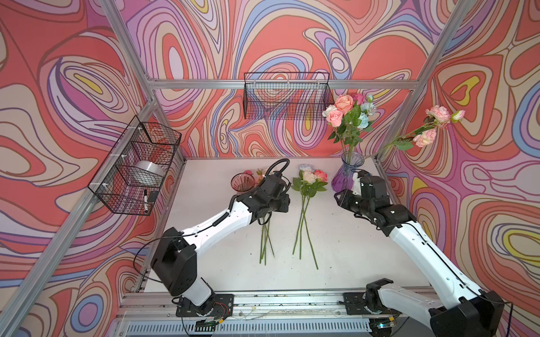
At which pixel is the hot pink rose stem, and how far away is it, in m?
(359, 98), 0.881 m
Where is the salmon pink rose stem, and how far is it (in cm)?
(344, 103), 77.9 cm
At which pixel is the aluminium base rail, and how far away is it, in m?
(318, 313), 0.738 m
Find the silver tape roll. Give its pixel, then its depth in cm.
(145, 168), 74.9 cm
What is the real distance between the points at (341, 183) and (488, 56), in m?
0.65
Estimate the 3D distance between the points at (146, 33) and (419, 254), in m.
1.13
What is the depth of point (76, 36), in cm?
59.4
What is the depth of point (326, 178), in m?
1.10
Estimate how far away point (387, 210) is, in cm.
54.4
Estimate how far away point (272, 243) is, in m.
0.89
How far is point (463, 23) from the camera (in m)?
0.73
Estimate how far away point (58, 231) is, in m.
0.53
